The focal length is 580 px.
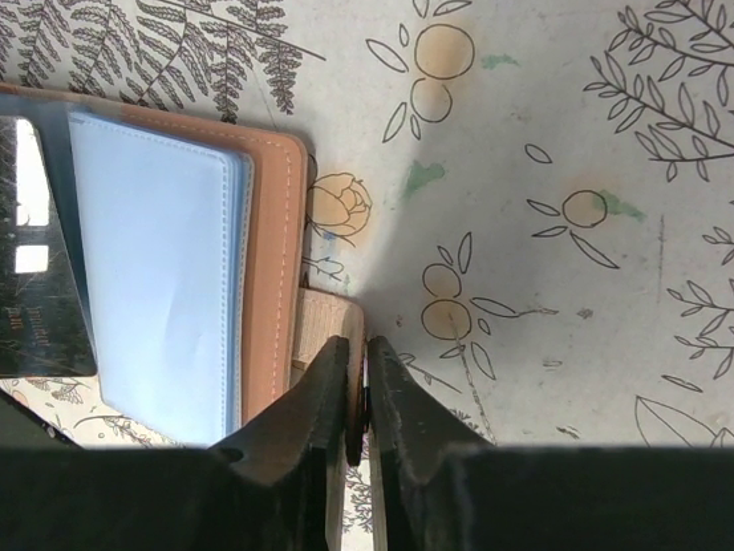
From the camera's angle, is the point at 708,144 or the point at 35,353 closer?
the point at 708,144

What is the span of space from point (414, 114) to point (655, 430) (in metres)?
0.088

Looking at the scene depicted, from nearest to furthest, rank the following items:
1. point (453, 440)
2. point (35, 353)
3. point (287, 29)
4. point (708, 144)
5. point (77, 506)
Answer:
point (77, 506) → point (453, 440) → point (708, 144) → point (287, 29) → point (35, 353)

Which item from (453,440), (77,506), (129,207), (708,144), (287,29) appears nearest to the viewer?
(77,506)

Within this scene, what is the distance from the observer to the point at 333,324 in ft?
0.505

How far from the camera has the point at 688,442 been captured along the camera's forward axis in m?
0.125

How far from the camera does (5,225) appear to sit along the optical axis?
0.165 meters

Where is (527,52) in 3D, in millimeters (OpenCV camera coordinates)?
(31, -43, 111)

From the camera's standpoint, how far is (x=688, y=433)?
0.124m

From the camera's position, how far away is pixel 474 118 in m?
0.120

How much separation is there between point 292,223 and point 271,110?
28mm

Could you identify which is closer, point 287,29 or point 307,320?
point 287,29

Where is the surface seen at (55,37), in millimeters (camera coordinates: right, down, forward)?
(-90, -69, 163)

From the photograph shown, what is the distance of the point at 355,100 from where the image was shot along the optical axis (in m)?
0.130

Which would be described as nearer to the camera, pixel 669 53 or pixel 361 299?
pixel 669 53

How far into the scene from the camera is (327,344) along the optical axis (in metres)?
0.134

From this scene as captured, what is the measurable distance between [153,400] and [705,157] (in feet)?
0.546

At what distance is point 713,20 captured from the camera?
0.097 meters

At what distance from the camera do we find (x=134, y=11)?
14.8 centimetres

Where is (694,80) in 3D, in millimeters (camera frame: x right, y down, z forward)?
(58, -34, 101)

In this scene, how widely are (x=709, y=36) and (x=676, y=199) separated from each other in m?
0.029

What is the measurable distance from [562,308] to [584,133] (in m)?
0.038

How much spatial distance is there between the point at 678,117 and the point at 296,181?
8.1 centimetres
